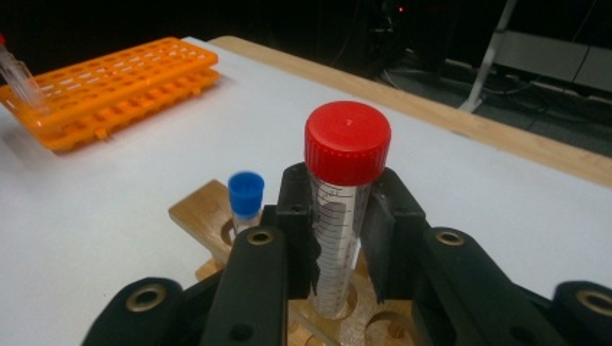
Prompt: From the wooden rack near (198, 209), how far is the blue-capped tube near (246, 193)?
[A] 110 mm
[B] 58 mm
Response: [B]

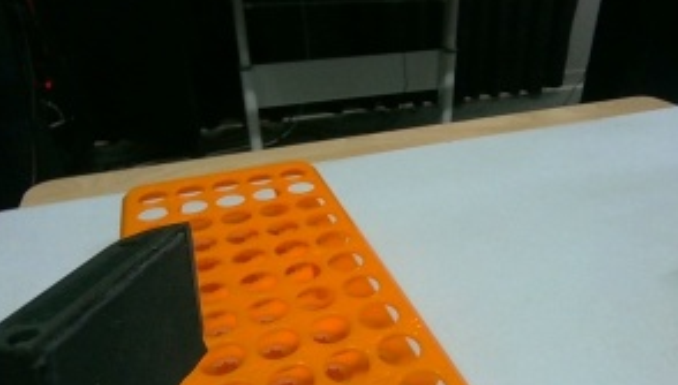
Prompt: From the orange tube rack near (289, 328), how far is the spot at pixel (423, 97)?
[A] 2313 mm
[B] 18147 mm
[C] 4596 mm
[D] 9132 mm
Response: [A]

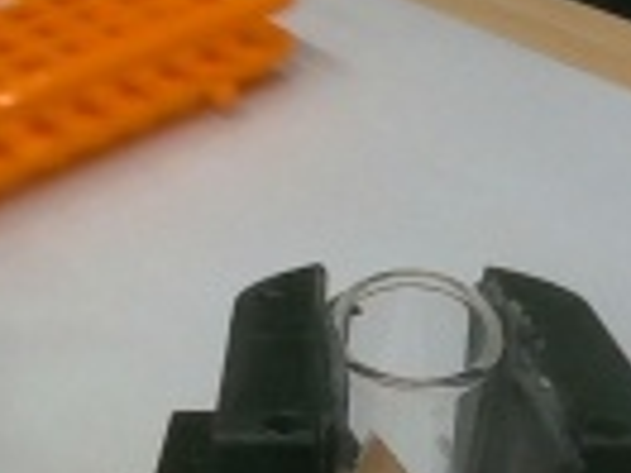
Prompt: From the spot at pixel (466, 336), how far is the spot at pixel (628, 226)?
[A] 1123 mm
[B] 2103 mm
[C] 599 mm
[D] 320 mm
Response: [D]

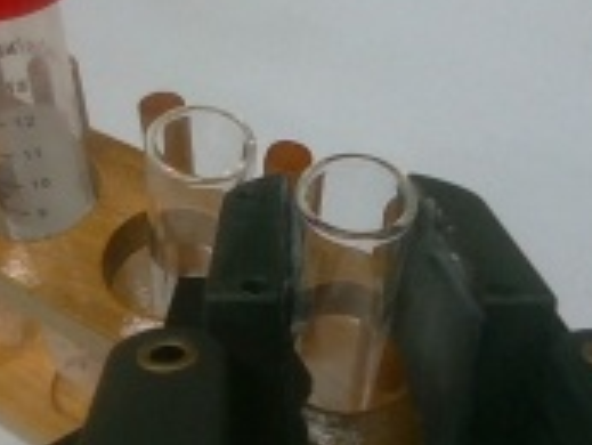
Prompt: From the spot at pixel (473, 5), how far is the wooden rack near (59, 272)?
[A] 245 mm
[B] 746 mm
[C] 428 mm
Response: [A]

